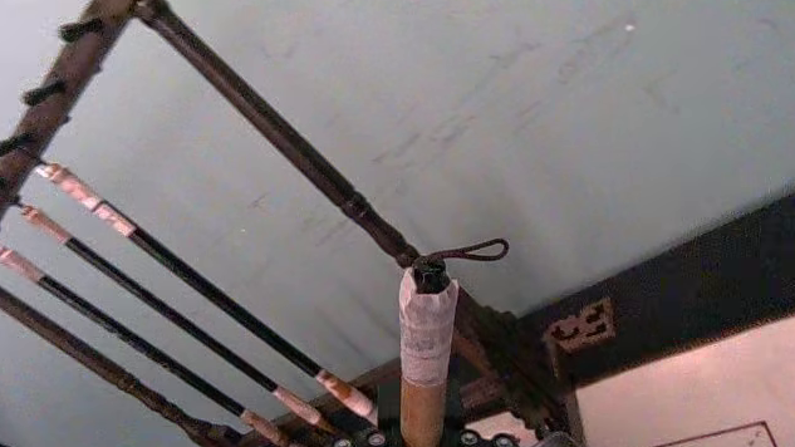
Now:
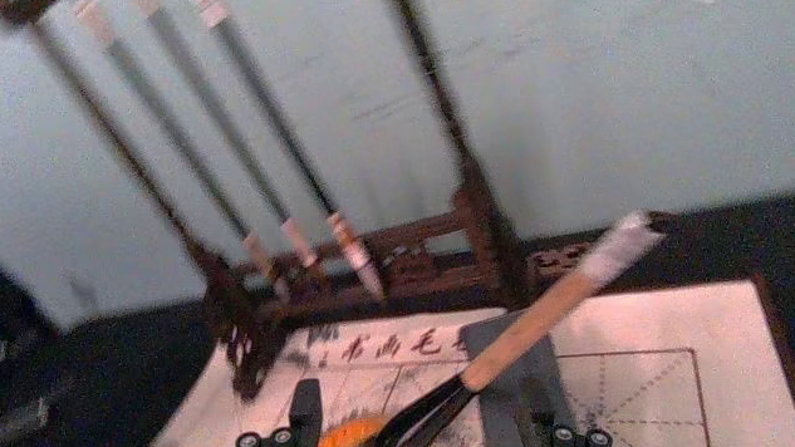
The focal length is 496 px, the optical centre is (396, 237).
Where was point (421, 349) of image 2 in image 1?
out of view
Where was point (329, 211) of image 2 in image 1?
[314, 369]
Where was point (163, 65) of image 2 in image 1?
[124, 246]
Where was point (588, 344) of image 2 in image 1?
[641, 436]
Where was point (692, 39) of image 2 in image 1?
[635, 67]
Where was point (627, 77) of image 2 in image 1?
[581, 123]
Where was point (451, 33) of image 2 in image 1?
[384, 137]
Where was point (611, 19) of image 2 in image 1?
[541, 74]
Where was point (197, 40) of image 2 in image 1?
[146, 215]
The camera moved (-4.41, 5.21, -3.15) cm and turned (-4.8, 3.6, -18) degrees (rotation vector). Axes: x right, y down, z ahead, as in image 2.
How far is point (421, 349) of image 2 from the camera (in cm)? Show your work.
Same point in image 1: out of view, so can't triangulate
Estimated depth ≈ 39.5 cm
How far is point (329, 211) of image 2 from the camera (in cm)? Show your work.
Same point in image 1: (314, 369)
Lens distortion: small
Corrected for the turn = (314, 369) rotated by (4.8, -3.6, 18) degrees = (253, 291)
Disparity in y = 291 - 211 = 80 px
Pixels from centre = 291 - 237 = 54 px
Depth = (focal length * move down - pixels from centre * move ahead) / disparity = (496 * 5.21 - 54 * (-3.15)) / 80 = (2584.16 - (-170.1)) / 80 = 2754.26 / 80 = 34.4 cm
